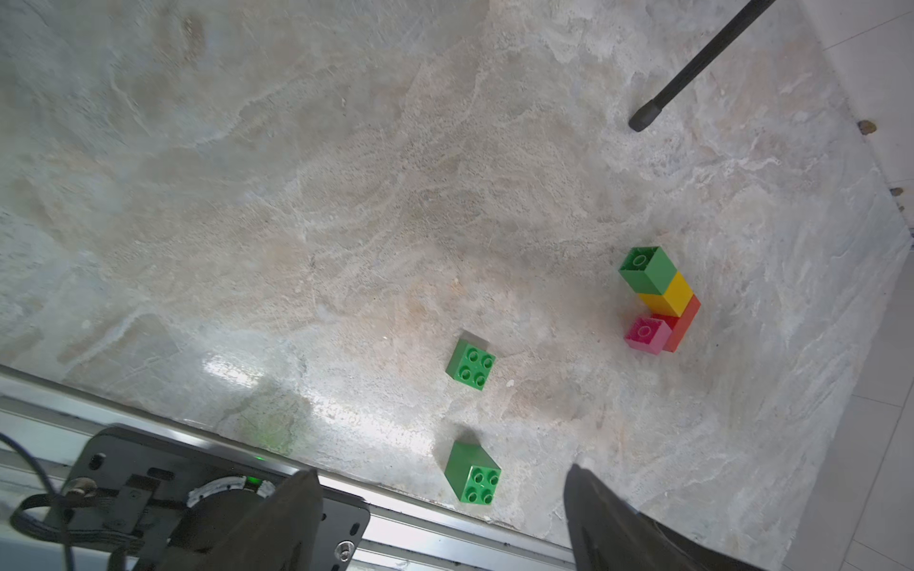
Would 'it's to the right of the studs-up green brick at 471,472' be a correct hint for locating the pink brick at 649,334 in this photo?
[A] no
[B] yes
B
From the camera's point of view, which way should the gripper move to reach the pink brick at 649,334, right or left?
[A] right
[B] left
A
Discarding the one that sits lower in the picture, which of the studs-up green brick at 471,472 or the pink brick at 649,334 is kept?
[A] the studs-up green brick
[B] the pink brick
B
